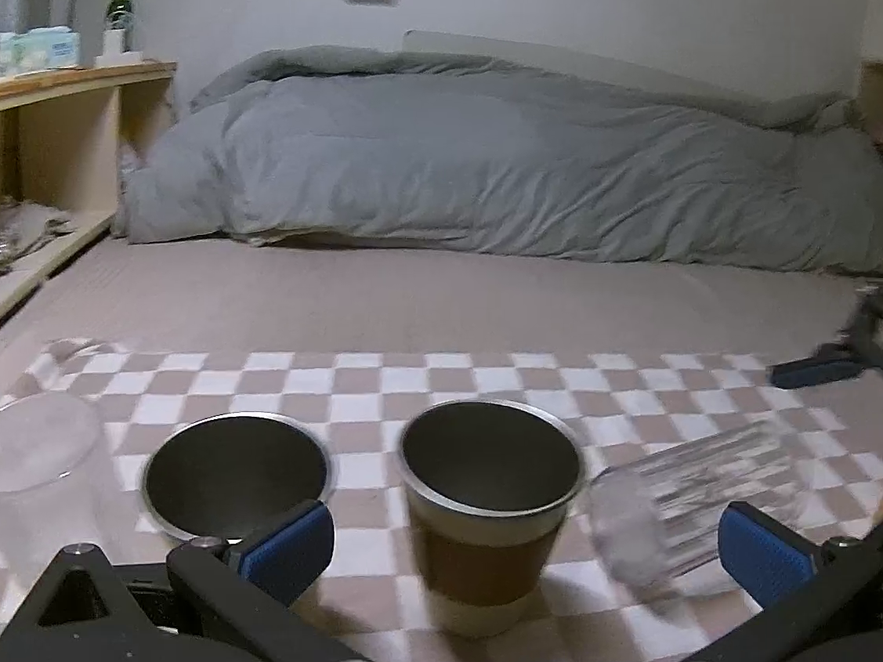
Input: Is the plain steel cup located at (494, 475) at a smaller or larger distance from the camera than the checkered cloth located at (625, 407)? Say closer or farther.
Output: closer
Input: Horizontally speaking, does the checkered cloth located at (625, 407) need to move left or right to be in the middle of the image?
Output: left
